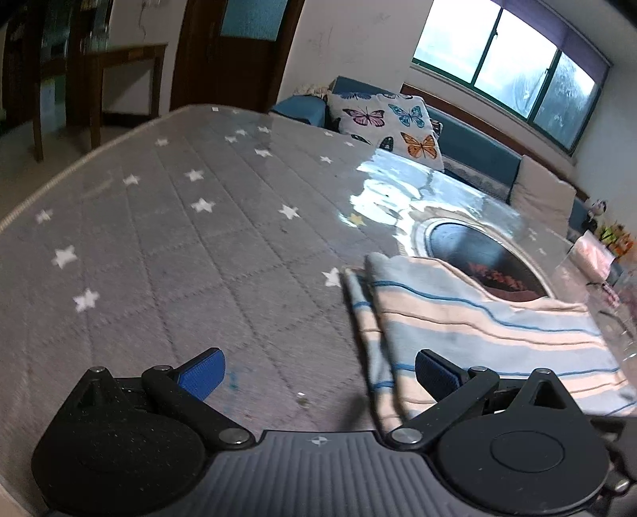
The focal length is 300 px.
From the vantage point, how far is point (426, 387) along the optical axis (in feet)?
0.399

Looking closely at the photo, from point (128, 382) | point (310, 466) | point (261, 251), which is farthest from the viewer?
point (261, 251)

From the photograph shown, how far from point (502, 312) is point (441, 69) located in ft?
8.445

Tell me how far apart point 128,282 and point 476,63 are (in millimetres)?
2874

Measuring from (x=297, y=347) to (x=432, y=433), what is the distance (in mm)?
136

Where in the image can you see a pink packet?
[593,255]

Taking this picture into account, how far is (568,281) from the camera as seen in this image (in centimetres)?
41.9

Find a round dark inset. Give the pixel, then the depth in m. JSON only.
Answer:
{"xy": [482, 255], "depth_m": 0.361}

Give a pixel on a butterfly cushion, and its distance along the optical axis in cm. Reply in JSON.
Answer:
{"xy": [390, 123], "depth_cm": 134.8}

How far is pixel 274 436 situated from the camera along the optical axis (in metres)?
0.061

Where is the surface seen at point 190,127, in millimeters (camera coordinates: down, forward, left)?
(-258, 416, 220)

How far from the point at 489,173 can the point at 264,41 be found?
1.814m

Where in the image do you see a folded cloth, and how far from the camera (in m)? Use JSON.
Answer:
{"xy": [478, 326], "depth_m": 0.222}

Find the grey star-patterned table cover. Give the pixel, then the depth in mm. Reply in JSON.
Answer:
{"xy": [199, 259], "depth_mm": 221}

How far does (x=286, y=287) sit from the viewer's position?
0.225m

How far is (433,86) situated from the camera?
6.202ft

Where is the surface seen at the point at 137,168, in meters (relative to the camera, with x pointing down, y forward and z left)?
(-0.138, 0.294, 0.225)

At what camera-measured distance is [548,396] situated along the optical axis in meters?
0.073

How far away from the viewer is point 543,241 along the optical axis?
512mm

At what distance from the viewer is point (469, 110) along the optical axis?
6.415 ft

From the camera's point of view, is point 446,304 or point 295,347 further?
point 446,304

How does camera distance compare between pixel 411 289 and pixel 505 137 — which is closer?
pixel 411 289
